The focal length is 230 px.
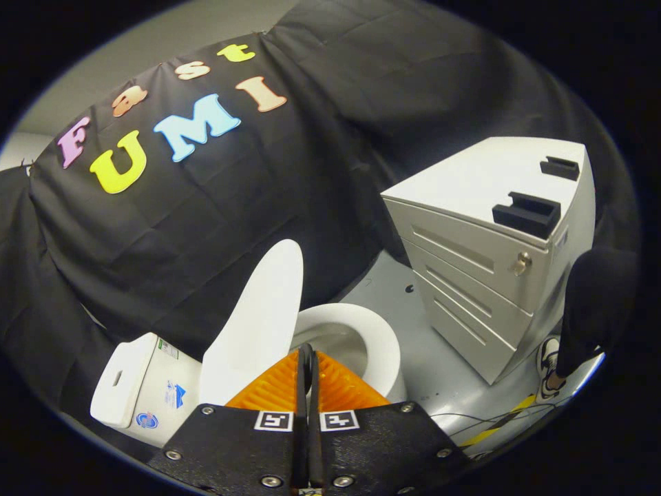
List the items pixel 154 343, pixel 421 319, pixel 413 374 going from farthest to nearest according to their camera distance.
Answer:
pixel 421 319
pixel 413 374
pixel 154 343

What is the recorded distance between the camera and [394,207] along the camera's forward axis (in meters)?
0.409

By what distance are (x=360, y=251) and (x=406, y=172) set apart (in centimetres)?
55.7

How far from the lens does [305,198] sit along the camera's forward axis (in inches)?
41.49

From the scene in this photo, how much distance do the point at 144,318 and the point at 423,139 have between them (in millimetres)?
1564

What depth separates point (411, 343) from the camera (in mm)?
627

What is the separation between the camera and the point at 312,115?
0.981 m

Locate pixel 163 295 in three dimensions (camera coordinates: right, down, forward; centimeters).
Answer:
(-77.8, 25.1, 82.5)

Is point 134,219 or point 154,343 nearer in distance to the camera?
point 154,343

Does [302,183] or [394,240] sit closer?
[302,183]

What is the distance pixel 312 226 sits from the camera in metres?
1.093

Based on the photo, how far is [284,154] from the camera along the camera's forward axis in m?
0.972

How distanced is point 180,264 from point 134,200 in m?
0.433

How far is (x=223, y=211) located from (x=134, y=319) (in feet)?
2.575

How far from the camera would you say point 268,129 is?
0.916 meters

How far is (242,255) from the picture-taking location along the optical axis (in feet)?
3.158

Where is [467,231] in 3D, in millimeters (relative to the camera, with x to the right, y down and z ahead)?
(170, -26, 243)

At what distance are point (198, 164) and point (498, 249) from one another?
3.520 feet

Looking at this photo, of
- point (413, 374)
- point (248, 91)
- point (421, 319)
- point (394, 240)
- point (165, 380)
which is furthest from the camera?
point (394, 240)

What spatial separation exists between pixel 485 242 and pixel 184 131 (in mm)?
1182

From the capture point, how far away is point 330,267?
1.185m

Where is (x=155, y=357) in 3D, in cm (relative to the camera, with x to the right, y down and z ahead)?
(-34.3, 24.8, 29.3)

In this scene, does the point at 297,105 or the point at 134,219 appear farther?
the point at 297,105
